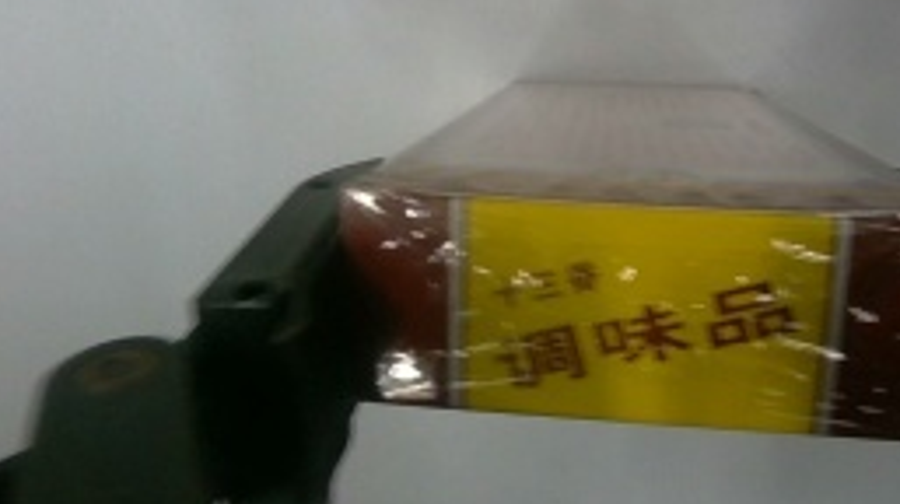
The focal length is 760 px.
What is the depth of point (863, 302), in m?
0.070
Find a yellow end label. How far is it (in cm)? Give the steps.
Pixel: (642, 313)
Edge pixels: (457, 302), (828, 325)
Size in pixels = √((828 − 457)² + (325 − 302)²) = 372 px
True size ≈ 3.5 cm
Depth = focal length × true size ÷ size in pixels = 760 × 3.5 ÷ 372 = 7.2 cm
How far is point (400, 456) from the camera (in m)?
0.214
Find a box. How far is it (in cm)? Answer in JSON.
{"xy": [642, 260], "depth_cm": 7.0}
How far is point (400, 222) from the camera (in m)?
0.073
